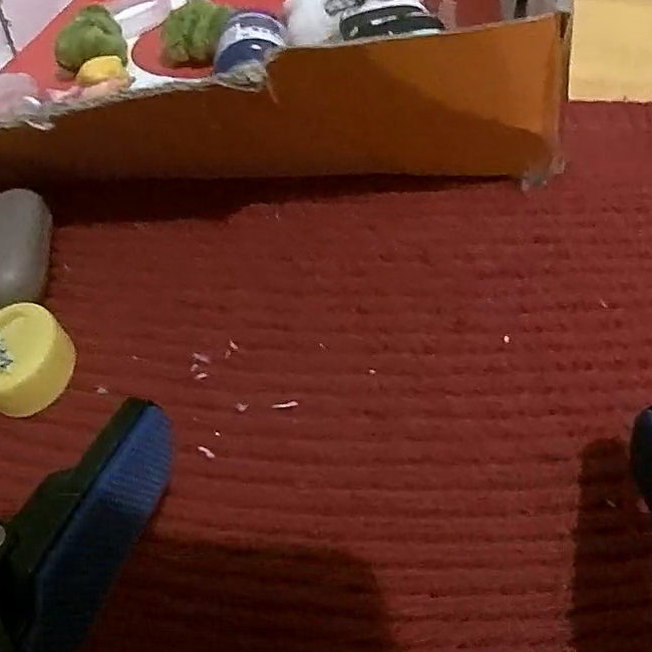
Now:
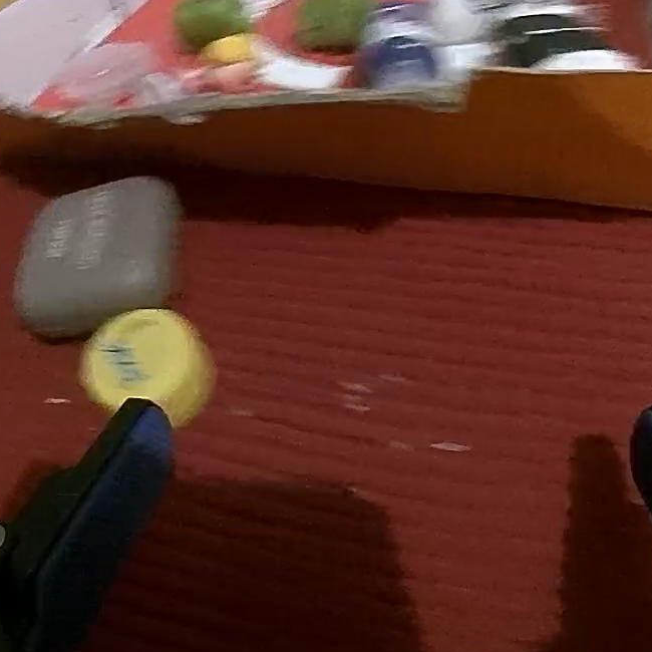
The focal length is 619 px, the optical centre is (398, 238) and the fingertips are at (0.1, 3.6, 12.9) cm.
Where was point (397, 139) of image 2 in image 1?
[233, 125]
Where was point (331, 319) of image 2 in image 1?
[185, 301]
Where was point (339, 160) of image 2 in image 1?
[189, 154]
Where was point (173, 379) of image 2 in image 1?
[37, 363]
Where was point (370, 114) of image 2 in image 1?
[202, 102]
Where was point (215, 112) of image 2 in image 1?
[64, 116]
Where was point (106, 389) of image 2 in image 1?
out of view
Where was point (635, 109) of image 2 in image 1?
[447, 71]
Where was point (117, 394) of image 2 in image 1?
out of view
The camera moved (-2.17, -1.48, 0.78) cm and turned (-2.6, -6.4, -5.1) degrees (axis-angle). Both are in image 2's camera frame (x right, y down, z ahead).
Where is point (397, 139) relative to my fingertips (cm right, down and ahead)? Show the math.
In image 1: (233, 125)
Lens distortion: small
Without the rotation = (233, 125) rotated by (2.6, 6.4, 5.1) degrees = (316, 88)
Shift in x = 316 - 397 = -81 px
Pixels from centre = 316 - 398 = -82 px
Depth = (focal length × move right - pixels from centre × move ahead) / shift = (619 × (-2.17) - (-82) × 0.78) / (-81) = (-1343.23 - (-63.96)) / (-81) = -1279.27 / (-81) = 15.8 cm
Right of the camera = (x - centre x) × depth / focal length = (397 - 398) × 15.8 / 619 = 0.0 cm
Down from the camera = (y - centre y) × depth / focal length = (139 - 238) × 15.8 / 619 = -2.5 cm
From the fingertips = (right, down, depth) - fingertips = (0.0, -2.5, 15.8) - (0.1, 3.6, 12.9) = (-0.1, -6.1, 2.9) cm
Between the fingers? no
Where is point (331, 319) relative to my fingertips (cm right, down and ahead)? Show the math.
In image 1: (185, 301)
Lens distortion: too large to triangulate
Depth by eye ≈ 15.1 cm
Right of the camera = (x - centre x) × depth / focal length = (331 - 398) × 15.1 / 619 = -1.6 cm
Down from the camera = (y - centre y) × depth / focal length = (319 - 238) × 15.1 / 619 = 2.0 cm
From the fingertips = (right, down, depth) - fingertips = (-1.6, 2.0, 15.1) - (0.1, 3.6, 12.9) = (-1.7, -1.6, 2.2) cm
Between the fingers? no
